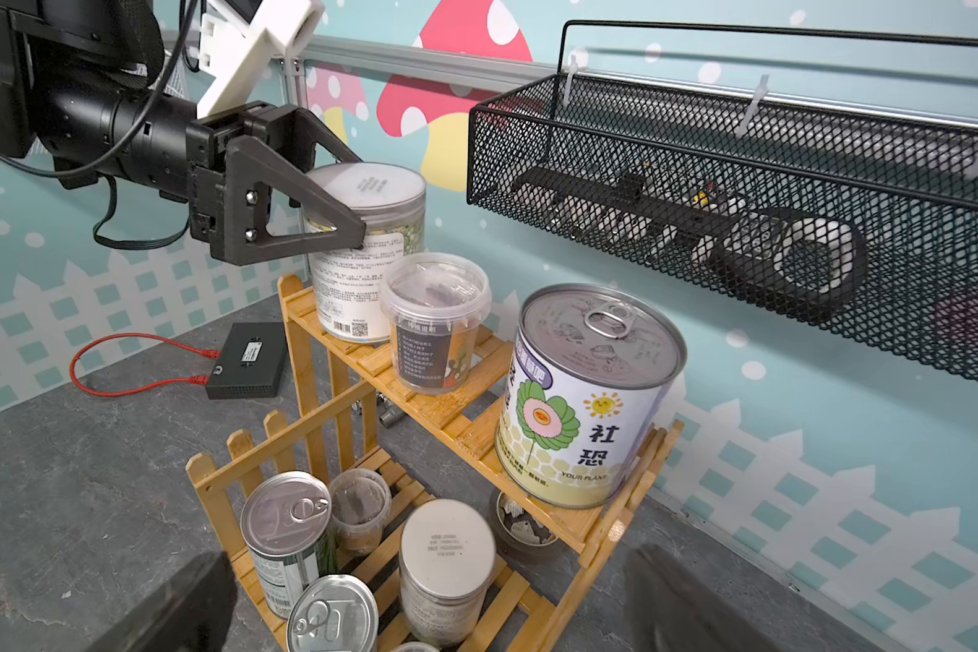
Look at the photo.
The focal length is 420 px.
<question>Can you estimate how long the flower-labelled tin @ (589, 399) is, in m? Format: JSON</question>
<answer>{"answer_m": 0.111}</answer>
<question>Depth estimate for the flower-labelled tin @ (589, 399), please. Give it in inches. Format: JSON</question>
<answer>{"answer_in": 7.0}</answer>
